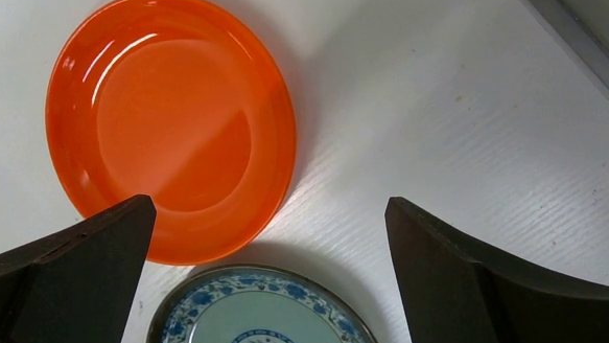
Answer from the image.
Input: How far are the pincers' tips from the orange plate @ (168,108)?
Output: 11.1cm
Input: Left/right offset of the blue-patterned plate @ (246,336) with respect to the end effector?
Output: 1.7cm left
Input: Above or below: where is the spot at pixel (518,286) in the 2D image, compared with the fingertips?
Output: below
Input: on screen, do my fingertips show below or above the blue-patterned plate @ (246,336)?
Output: above
